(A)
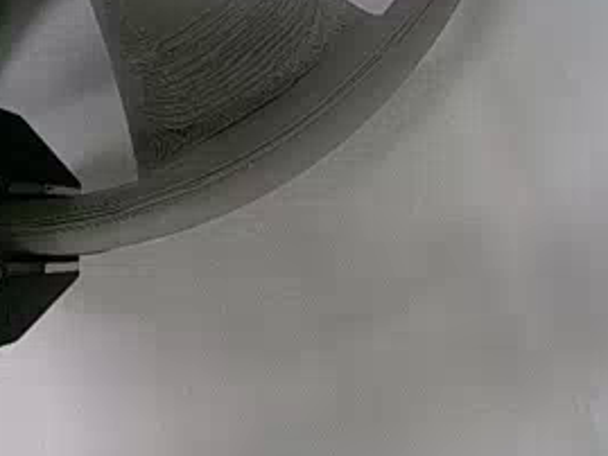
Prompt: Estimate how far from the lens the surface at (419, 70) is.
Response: ~177 millimetres

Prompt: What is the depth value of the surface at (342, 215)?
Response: ~173 millimetres

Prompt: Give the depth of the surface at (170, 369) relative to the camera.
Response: ~170 millimetres

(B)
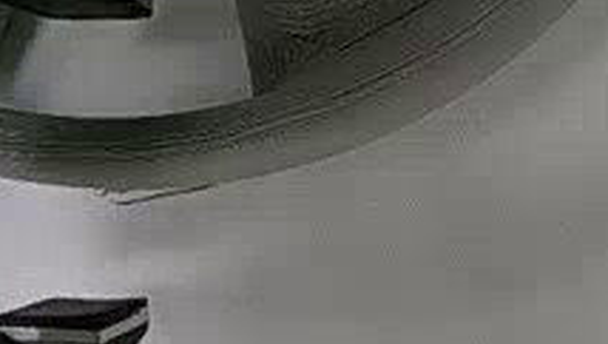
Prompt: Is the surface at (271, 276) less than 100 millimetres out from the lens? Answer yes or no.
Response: no

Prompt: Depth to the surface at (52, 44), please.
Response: ~196 millimetres

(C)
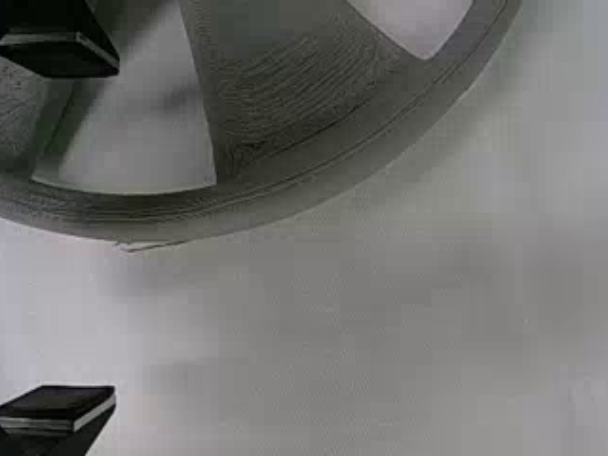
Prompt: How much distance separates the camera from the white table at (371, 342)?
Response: ~173 millimetres

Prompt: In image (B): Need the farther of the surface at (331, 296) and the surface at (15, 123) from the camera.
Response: the surface at (331, 296)

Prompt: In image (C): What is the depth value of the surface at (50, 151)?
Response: ~185 millimetres

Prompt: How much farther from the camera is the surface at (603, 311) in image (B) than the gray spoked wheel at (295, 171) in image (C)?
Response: 22 millimetres

